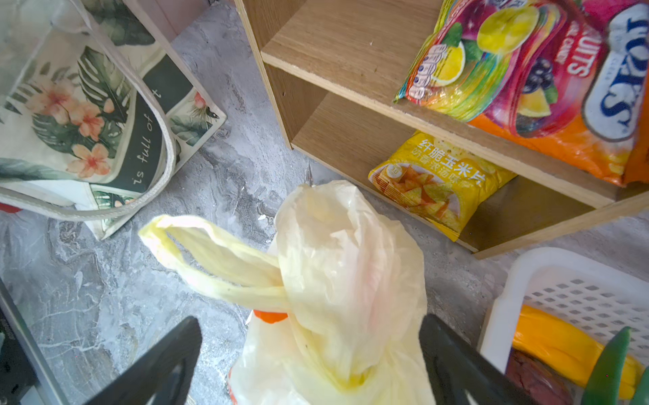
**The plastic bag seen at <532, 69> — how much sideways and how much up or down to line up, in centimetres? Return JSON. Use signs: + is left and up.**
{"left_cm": -14.6, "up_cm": 9.2}

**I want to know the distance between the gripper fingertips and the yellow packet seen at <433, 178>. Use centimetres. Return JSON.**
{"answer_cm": 27.3}

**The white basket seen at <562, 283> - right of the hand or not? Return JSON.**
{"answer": true}

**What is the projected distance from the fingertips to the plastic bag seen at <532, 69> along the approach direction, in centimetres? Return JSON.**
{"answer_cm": 10.1}

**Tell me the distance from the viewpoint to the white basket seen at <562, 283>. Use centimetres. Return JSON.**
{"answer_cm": 20.4}

